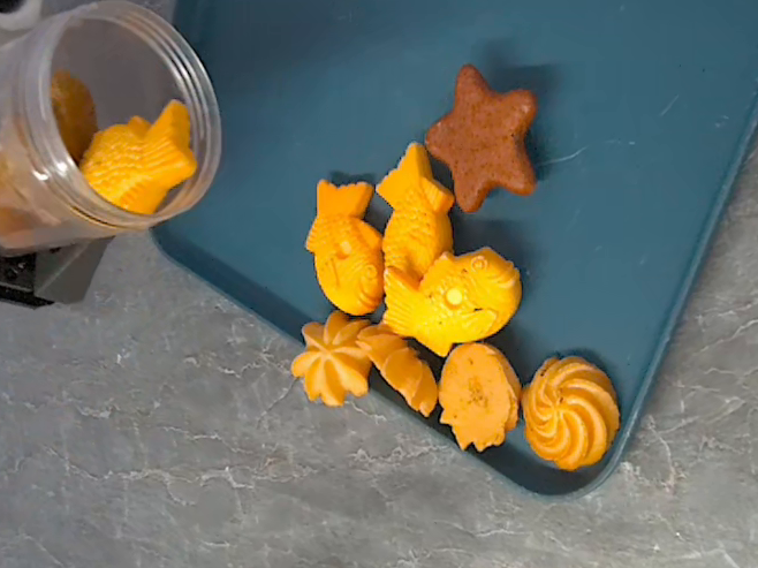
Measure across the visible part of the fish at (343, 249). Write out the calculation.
Actual size ≈ 5.7 cm
Edge pixels: (340, 185), (347, 313)
Apparent size = √((347 − 340)² + (313 − 185)²) = 128 px
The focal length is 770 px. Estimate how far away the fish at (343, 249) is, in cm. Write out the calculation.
Depth = focal length × actual size ÷ apparent size = 770 × 5.7 ÷ 128 = 34.3 cm
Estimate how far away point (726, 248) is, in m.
0.278
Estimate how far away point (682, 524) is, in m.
0.297
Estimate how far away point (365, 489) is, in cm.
38.3
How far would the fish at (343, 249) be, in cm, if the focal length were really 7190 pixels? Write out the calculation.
Depth = focal length × actual size ÷ apparent size = 7190 × 5.7 ÷ 128 = 320.2 cm
